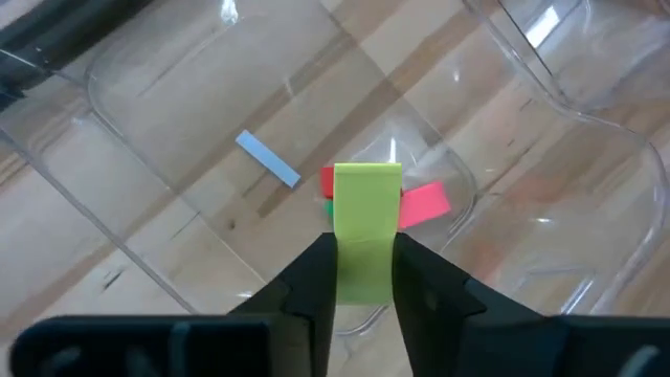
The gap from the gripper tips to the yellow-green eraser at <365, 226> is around 0.015m.
